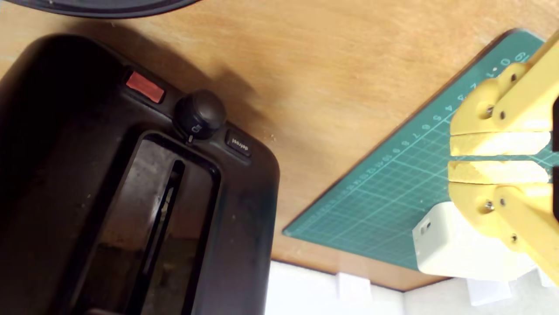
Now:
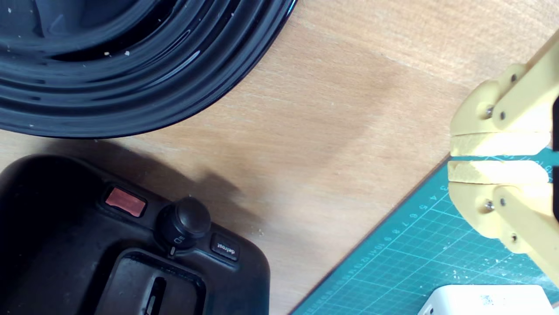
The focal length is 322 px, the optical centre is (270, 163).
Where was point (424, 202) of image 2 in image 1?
[438, 113]
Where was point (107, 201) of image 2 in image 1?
[127, 83]
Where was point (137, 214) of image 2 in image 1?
[156, 100]
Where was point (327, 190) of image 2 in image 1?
[343, 96]
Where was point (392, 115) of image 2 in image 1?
[421, 10]
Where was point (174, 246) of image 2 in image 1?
[191, 134]
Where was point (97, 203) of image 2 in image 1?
[118, 84]
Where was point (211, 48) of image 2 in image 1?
out of view
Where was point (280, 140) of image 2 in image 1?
[300, 35]
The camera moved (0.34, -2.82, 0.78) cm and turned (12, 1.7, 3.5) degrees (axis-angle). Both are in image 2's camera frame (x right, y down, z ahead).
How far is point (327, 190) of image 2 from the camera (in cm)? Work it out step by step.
Same point in image 1: (343, 96)
Lens distortion: small
Corrected for the turn = (343, 96) rotated by (-12, -1.7, -3.5) degrees = (329, 161)
Disparity in y = 161 − 190 = -29 px
Pixels from centre = 161 − 163 = -2 px
Depth = (focal length × move down − pixels from centre × move ahead) ÷ disparity = (322 × (-2.82) − (-2) × 0.78) ÷ (-29) = (-908.04 − (-1.56)) ÷ (-29) = -906.48 ÷ (-29) = 31.3 cm
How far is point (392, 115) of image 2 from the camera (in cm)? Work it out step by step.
Same point in image 1: (421, 10)
Lens distortion: small
Corrected for the turn = (421, 10) rotated by (-12, -1.7, -3.5) degrees = (392, 80)
Disparity in y = 80 − 115 = -35 px
Pixels from centre = 80 − 163 = -83 px
Depth = (focal length × move down − pixels from centre × move ahead) ÷ disparity = (322 × (-2.82) − (-83) × 0.78) ÷ (-35) = (-908.04 − (-64.74)) ÷ (-35) = -843.3 ÷ (-35) = 24.1 cm
